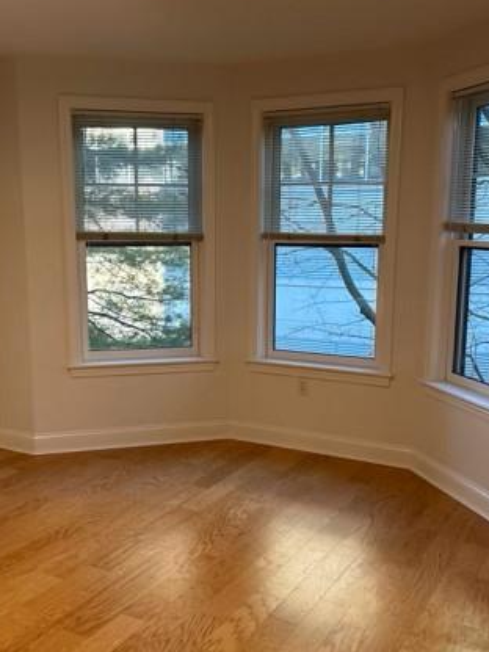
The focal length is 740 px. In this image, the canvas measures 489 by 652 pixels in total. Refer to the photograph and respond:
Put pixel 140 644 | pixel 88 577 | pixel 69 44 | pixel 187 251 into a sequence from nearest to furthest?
pixel 140 644 < pixel 88 577 < pixel 69 44 < pixel 187 251

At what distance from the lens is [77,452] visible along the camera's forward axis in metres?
4.58

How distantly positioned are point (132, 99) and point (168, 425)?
6.64 feet

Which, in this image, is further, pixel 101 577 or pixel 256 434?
pixel 256 434

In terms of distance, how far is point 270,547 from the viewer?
10.9 feet

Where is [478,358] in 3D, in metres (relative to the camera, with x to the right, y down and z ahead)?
(1.22, 0.17, 3.93)

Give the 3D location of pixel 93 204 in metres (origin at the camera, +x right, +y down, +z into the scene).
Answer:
(-0.92, -0.74, 4.50)

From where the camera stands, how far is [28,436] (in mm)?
4567

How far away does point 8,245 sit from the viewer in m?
4.44

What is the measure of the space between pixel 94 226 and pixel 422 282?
1.97m

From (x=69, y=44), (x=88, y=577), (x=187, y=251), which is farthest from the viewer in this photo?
(x=187, y=251)

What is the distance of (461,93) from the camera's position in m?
3.85

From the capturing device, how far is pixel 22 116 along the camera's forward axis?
14.1ft

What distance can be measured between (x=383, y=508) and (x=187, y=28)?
2.57m

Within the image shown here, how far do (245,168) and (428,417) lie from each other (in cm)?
185

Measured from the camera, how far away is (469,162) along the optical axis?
3892mm

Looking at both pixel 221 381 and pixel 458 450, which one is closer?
pixel 458 450

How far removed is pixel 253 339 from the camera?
15.6ft

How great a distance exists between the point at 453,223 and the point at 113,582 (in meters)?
2.48

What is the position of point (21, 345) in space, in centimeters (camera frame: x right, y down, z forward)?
(-137, 12, 451)

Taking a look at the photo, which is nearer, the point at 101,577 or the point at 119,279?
the point at 101,577

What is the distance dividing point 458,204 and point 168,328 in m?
1.92

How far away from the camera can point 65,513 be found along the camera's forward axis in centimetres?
365
